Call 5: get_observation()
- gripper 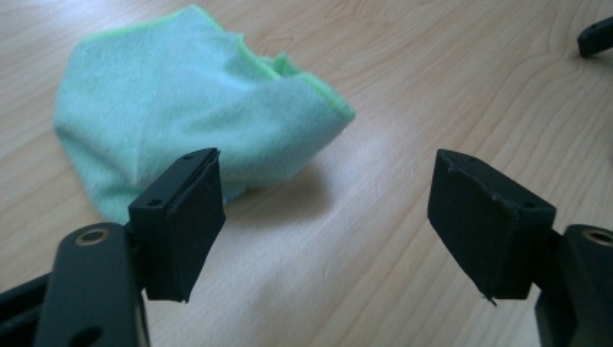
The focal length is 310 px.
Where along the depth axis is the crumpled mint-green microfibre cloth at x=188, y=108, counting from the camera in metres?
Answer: Close to 0.178 metres.
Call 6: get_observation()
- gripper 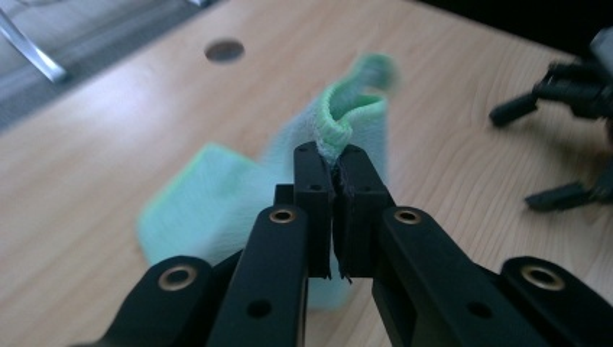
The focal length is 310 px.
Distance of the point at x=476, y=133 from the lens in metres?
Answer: Depth: 0.314 metres.
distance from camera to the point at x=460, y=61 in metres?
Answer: About 0.372 metres from the camera.
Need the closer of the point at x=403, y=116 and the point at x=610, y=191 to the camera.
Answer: The point at x=610, y=191, I think.
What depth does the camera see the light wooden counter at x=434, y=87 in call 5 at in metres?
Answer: Maybe 0.232 metres.
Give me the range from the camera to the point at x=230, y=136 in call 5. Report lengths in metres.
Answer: About 0.163 metres.
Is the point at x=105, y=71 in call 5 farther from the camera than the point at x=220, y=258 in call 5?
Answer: Yes
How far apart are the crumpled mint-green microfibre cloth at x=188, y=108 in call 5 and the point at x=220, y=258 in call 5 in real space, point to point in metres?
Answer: About 0.085 metres, straight-line.
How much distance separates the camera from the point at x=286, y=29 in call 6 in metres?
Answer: The point at x=286, y=29 in call 6 sits about 0.403 metres away.
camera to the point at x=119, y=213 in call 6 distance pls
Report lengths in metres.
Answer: The point at x=119, y=213 in call 6 sits about 0.263 metres away.
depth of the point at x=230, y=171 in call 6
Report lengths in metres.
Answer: Estimated at 0.276 metres.
